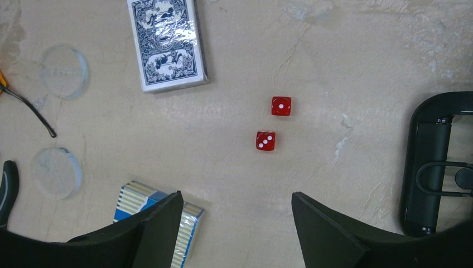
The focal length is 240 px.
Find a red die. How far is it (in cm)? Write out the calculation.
Location: (265, 136)
Opposite edges: (265, 131), (265, 150)
Apparent size = 150 - 131 = 19 px
Actual size ≈ 1.8 cm
Depth = focal length · actual size / apparent size = 240 · 1.8 / 19 = 22.7 cm
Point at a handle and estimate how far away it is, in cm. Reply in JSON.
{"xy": [10, 178], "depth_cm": 29.6}
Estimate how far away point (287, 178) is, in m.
0.244
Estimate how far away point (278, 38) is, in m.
0.230
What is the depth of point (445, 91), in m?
0.210
